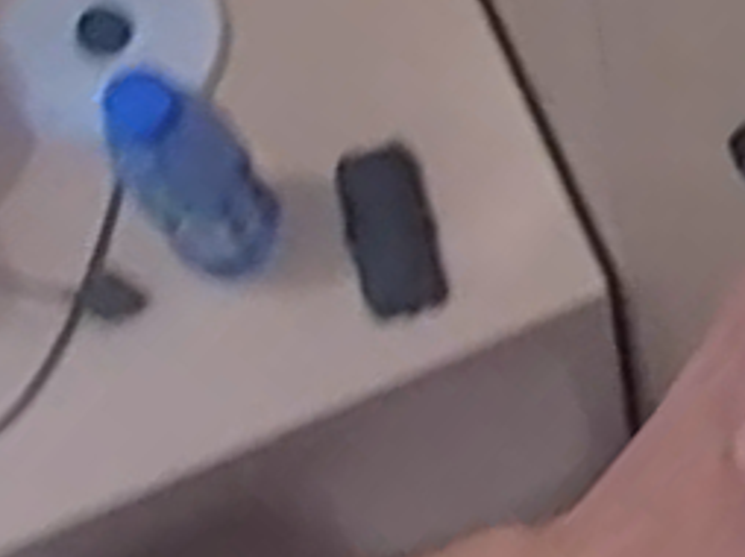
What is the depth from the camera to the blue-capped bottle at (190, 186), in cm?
94.9
